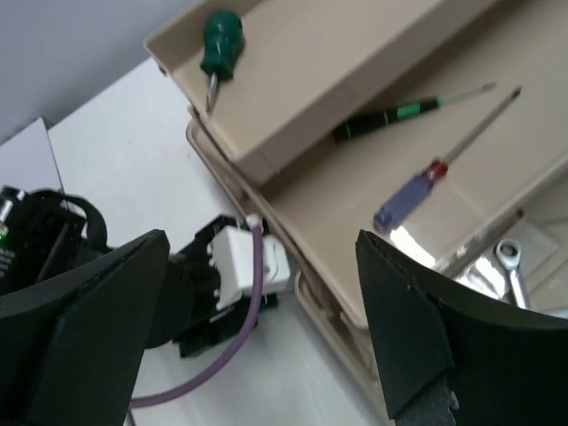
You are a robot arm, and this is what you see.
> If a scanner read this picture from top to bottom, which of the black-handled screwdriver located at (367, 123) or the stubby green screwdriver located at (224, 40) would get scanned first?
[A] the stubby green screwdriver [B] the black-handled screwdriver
[A]
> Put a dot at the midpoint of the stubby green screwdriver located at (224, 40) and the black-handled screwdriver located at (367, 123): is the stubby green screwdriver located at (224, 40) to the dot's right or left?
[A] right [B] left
[B]
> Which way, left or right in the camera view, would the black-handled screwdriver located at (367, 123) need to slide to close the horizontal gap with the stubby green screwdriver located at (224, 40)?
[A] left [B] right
[A]
